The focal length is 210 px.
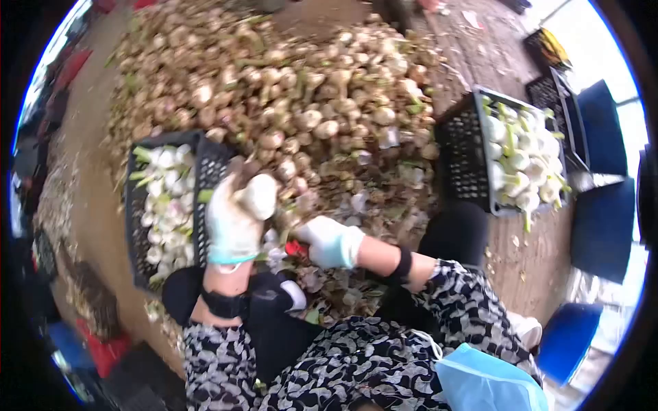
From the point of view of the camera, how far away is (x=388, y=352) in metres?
0.211

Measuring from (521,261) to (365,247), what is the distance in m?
0.785

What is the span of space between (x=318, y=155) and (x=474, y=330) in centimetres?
56.7

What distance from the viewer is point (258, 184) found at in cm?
27.7

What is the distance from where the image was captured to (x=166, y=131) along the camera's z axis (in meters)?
0.413

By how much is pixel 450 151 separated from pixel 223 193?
0.571 m

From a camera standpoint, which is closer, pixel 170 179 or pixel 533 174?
pixel 533 174

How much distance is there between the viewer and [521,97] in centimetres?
57.2

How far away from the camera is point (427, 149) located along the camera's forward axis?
560 millimetres

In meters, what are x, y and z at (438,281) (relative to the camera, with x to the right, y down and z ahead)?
(0.149, 0.119, 0.253)

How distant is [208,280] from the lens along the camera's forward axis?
0.711ft

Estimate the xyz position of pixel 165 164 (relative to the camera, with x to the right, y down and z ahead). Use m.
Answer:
(-0.449, -0.090, 0.432)

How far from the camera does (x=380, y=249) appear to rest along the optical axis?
277mm

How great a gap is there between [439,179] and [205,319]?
68.6cm

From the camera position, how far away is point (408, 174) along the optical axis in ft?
1.950

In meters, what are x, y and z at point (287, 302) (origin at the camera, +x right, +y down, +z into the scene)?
(-0.115, 0.272, 0.490)

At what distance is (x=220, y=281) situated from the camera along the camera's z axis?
0.722ft

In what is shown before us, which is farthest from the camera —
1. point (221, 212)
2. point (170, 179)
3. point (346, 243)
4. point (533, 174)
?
point (170, 179)

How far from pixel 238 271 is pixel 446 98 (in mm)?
751

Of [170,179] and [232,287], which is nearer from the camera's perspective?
[232,287]

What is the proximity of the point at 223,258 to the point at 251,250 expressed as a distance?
4.0cm

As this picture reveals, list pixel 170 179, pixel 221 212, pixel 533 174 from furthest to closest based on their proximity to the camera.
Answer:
pixel 170 179, pixel 533 174, pixel 221 212
